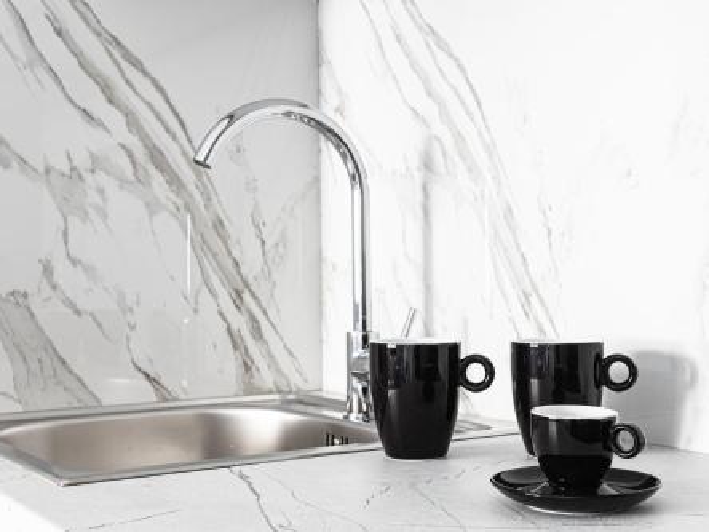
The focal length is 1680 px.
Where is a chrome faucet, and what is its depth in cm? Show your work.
Pixel: (356, 230)
Edges: (273, 99), (369, 419)
Apparent size = √((369 − 273)² + (419 − 99)²) = 334 px
Real size ≈ 35.8 cm
Depth = focal length × real size / apparent size = 1680 × 35.8 / 334 = 180.1 cm
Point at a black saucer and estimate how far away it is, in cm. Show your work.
Pixel: (577, 504)
Edges: (491, 481), (655, 492)
Apparent size = √((655 − 491)² + (492 − 481)²) = 164 px
Real size ≈ 13.1 cm
Depth = focal length × real size / apparent size = 1680 × 13.1 / 164 = 134.2 cm
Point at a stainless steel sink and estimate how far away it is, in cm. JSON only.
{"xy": [178, 433], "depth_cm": 192.6}
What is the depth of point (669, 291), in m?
1.546
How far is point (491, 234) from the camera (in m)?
1.763
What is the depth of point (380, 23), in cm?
195.0
